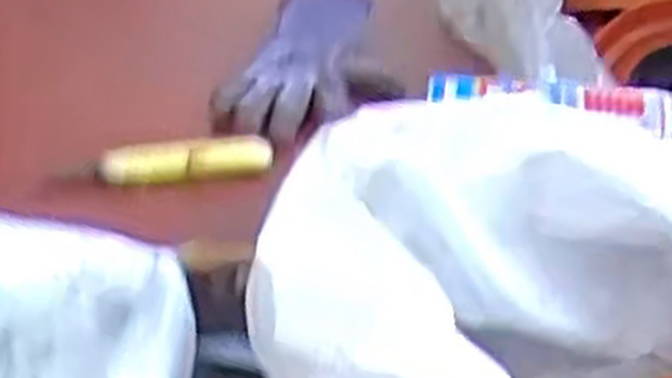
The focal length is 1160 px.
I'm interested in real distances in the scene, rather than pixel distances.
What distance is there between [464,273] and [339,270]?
8.3 cm

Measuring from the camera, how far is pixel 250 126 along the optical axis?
0.70 m

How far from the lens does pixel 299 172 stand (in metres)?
0.52

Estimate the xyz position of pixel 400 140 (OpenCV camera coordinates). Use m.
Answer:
(0.031, -0.023, 0.554)

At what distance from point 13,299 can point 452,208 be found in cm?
22.7

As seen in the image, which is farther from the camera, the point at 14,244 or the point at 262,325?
the point at 14,244

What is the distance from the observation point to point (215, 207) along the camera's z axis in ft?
2.21

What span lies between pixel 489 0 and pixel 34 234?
1.309 ft

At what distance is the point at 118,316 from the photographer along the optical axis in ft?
1.90

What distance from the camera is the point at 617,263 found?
0.64 meters

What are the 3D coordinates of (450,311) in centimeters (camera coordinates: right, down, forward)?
(5.8, 6.1, 58.1)

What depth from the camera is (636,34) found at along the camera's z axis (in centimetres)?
78.2

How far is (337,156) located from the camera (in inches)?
20.82

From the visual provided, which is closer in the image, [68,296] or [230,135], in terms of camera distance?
[68,296]

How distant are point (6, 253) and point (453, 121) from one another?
23.9cm

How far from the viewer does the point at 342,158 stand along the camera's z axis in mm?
531

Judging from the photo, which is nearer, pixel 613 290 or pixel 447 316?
pixel 447 316

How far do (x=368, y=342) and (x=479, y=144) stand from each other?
0.378ft

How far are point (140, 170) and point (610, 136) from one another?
10.45 inches

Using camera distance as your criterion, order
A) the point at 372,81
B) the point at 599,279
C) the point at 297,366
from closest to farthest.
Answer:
1. the point at 297,366
2. the point at 599,279
3. the point at 372,81

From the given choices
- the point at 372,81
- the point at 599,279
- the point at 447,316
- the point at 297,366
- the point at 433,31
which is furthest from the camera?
the point at 433,31

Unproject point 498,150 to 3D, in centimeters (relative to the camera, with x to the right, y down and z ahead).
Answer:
(8.2, -1.9, 58.4)

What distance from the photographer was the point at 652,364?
0.69 meters
